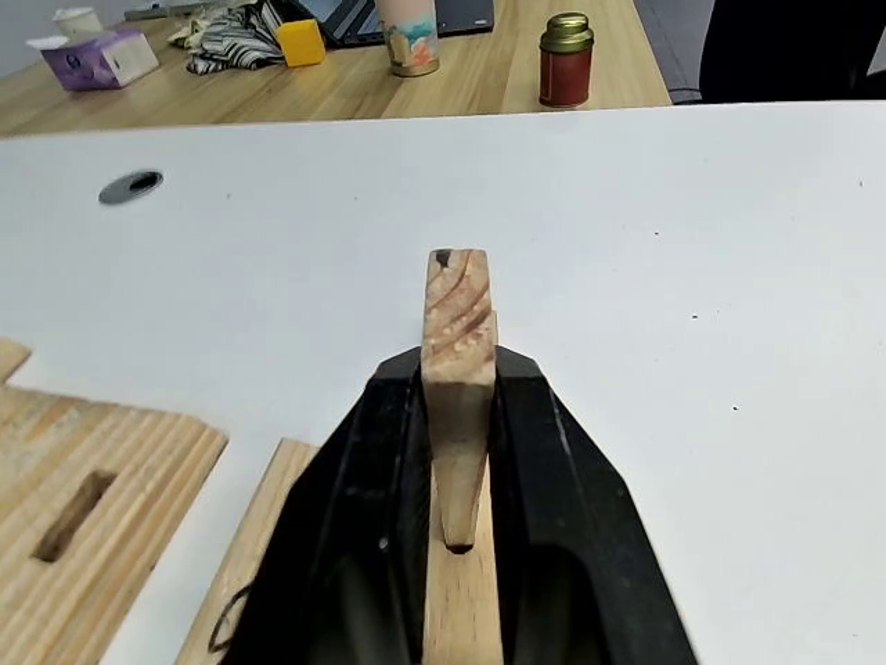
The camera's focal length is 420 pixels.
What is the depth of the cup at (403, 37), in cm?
50.2
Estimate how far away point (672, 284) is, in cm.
23.5
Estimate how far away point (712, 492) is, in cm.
16.7
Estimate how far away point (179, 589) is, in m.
0.165
